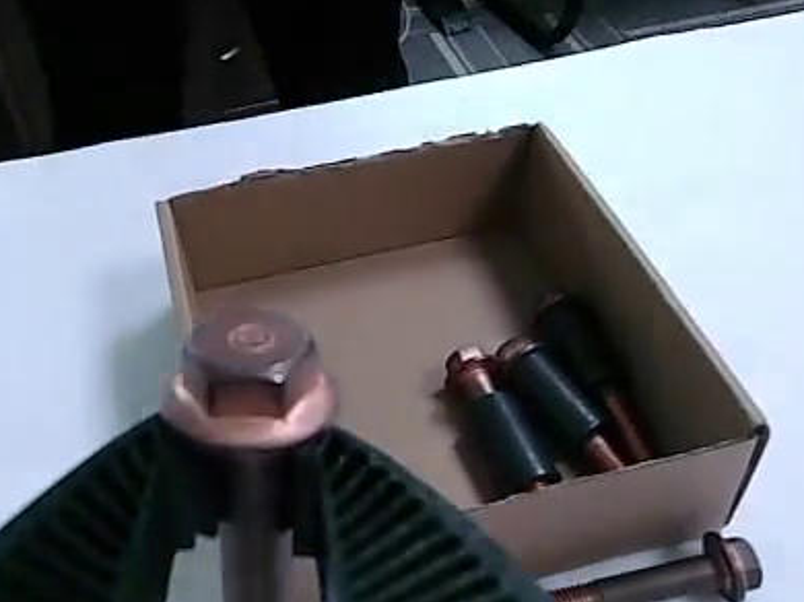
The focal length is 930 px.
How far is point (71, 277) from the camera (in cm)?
40.1
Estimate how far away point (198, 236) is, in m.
0.368
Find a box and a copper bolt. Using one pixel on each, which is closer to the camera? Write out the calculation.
Box: pixel (407, 254), depth ≈ 39.4 cm
Copper bolt: pixel (728, 572), depth ≈ 26.7 cm
Comparison: 26.7 < 39.4
Closer: copper bolt
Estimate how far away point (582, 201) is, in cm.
33.9
